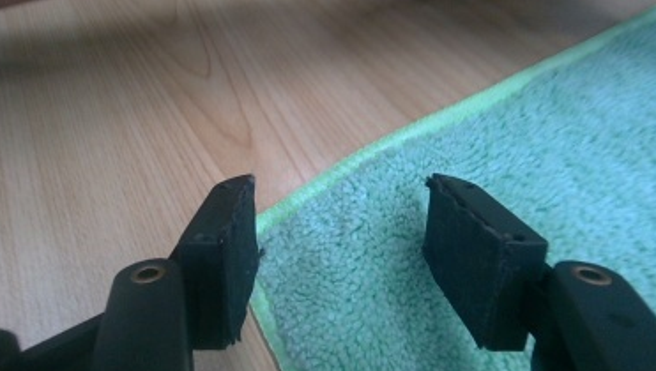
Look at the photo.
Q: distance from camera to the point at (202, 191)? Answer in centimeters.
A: I'd estimate 12.3 cm.
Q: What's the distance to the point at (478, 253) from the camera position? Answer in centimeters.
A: Roughly 7.5 cm from the viewpoint.
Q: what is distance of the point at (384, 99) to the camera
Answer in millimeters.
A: I'd say 145 mm.
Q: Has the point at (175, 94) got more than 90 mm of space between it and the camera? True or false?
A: true
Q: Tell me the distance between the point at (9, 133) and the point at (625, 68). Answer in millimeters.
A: Around 236 mm.
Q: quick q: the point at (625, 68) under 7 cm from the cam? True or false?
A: false
